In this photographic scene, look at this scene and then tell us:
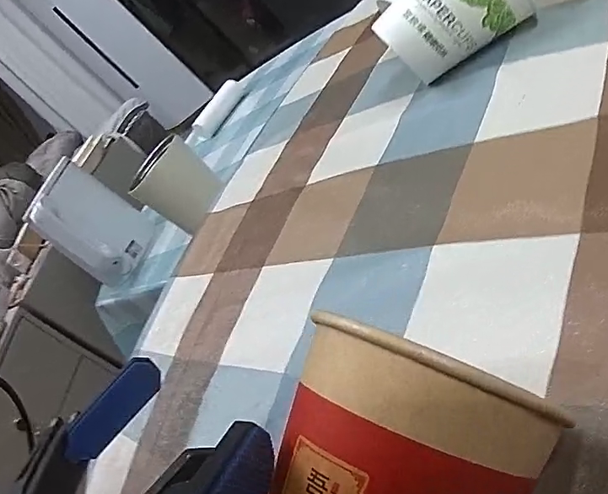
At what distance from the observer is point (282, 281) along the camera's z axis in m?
0.29

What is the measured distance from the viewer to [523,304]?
0.17m

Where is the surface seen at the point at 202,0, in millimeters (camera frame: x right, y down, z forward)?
(-585, -1225, 2388)

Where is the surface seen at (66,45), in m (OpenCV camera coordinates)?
(-1.612, -1.270, 2.911)

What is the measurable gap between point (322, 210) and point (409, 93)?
9.8cm

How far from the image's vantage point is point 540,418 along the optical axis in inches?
3.65

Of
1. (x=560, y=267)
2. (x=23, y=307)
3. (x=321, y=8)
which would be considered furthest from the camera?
(x=321, y=8)

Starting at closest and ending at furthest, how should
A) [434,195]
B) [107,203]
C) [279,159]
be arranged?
[434,195]
[279,159]
[107,203]

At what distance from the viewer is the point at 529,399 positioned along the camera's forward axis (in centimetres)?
9.0

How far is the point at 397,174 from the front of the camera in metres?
0.27

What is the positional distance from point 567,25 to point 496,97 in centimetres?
6.9

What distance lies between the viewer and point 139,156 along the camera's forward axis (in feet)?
4.04

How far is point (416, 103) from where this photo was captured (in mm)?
312

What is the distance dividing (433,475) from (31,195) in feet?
6.24

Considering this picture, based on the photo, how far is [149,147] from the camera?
1642 mm

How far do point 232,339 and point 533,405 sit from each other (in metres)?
0.23

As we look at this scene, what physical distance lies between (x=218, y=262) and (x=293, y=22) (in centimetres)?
200.7

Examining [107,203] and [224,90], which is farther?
[224,90]

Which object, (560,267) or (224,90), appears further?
(224,90)

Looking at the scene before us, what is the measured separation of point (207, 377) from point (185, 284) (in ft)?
0.40

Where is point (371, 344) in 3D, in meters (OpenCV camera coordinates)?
(0.013, 0.019, 0.100)

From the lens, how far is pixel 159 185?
57.3 centimetres

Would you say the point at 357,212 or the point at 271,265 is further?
the point at 271,265
